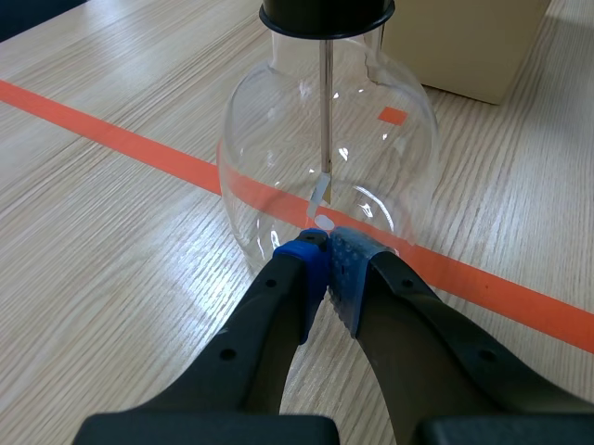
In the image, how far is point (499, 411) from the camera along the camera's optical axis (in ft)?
0.203

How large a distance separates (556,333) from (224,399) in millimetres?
162

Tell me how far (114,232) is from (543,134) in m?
0.281

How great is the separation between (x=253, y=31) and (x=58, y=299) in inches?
11.52

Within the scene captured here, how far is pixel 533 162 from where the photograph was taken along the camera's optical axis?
228 millimetres

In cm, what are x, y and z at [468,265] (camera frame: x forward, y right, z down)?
(18.5, 8.6, 1.8)

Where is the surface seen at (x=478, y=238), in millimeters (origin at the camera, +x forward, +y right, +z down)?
(195, 96, 5)

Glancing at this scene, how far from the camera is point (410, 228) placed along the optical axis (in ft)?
0.653

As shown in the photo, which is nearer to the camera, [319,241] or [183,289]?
[319,241]

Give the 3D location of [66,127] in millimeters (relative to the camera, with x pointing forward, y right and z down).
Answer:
(269, -174, -76)

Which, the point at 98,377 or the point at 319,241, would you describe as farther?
the point at 98,377

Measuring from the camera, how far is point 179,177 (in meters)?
0.232

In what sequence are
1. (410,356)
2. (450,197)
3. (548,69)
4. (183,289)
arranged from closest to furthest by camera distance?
(410,356) < (183,289) < (450,197) < (548,69)

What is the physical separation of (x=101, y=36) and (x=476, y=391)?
43.5 cm

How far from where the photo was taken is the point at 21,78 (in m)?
0.316

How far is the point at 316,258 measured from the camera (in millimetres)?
122

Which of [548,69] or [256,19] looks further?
[256,19]

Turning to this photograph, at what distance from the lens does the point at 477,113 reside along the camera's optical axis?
10.28 inches

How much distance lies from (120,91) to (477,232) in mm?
287

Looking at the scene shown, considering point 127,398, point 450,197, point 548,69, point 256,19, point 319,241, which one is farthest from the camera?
point 256,19

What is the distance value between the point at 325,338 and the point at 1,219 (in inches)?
8.10

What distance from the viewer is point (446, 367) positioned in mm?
77

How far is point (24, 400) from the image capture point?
15.4 centimetres
